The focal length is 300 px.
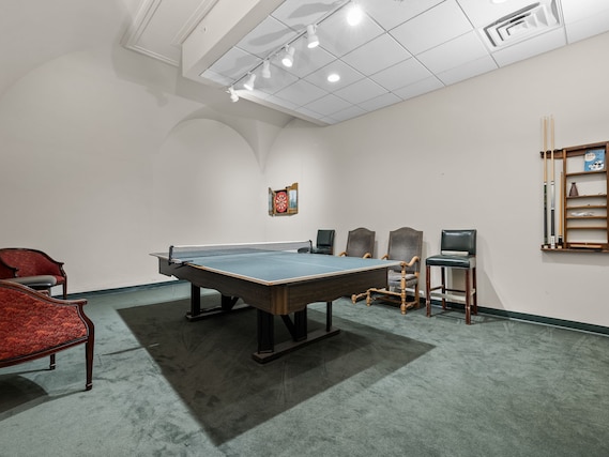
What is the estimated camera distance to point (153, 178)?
18.3 ft

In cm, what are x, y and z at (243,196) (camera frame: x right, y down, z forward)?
(-147, -77, 707)

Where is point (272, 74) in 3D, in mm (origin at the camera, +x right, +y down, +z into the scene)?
(-448, -2097, 4057)

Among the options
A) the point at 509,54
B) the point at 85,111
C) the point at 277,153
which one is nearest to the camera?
the point at 509,54

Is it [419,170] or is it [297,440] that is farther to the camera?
[419,170]

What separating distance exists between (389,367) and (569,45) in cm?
405

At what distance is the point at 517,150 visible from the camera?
3.86 meters

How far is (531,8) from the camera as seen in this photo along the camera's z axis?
287 cm

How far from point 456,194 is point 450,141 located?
0.77m

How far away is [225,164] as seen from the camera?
22.1 ft

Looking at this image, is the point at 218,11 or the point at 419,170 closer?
the point at 218,11

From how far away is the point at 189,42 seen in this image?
3.74 meters

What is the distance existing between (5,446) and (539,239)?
4970 millimetres

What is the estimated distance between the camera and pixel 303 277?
201 centimetres

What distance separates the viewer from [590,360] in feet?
8.89

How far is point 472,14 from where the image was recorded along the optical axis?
115 inches

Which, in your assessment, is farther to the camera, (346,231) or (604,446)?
(346,231)

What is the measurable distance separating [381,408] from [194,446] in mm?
1137

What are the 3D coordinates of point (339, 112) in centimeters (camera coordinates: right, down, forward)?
(61, -205, 535)

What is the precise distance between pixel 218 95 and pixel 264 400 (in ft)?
17.5

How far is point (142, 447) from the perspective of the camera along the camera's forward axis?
1515 millimetres

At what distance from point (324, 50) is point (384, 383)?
136 inches

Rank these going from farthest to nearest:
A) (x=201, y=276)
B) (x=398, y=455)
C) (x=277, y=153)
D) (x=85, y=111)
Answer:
(x=277, y=153)
(x=85, y=111)
(x=201, y=276)
(x=398, y=455)
